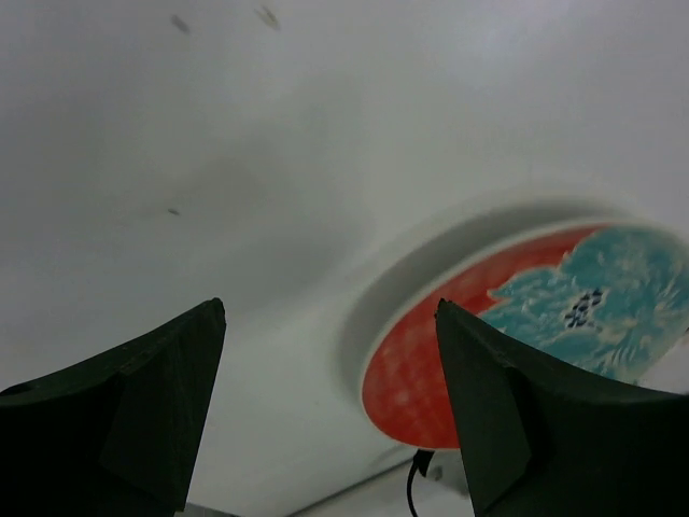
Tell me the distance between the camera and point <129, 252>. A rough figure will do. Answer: 19 centimeters.
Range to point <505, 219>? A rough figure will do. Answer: 22 centimeters.
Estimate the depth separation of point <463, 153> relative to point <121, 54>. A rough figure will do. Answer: 5 centimeters.
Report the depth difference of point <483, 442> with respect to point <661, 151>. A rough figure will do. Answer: -11 centimeters.
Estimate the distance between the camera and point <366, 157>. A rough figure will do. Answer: 18 centimeters.
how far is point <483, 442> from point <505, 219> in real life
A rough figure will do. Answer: 14 centimeters.
